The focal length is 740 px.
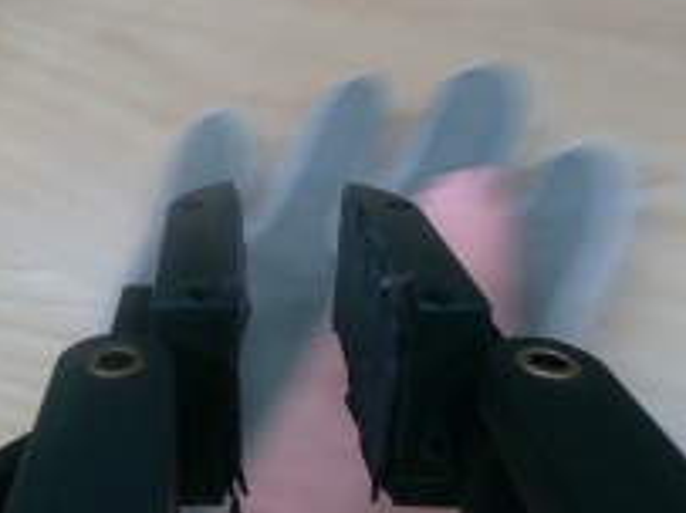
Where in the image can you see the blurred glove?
(515, 200)

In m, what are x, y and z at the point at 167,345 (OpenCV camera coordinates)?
(-0.018, 0.009, 0.076)

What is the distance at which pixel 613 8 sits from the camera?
262 millimetres

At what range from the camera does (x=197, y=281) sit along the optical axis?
0.080 meters

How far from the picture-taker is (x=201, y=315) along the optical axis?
0.248ft

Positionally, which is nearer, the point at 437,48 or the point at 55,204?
the point at 55,204

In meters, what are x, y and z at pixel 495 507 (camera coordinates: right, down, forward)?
(0.014, 0.024, 0.074)

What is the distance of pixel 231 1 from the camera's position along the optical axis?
10.44 inches

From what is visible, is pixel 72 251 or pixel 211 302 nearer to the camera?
pixel 211 302

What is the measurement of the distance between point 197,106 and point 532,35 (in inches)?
4.50

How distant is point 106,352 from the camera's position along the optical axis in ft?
0.235

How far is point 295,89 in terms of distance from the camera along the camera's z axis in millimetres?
243

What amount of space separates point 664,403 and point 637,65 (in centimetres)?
11.2

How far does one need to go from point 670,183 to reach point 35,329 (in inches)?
7.26

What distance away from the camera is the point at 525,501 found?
0.065 meters

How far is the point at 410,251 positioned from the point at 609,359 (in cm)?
12.7

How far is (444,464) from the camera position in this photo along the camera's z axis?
0.279 feet

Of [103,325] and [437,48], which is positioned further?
[437,48]
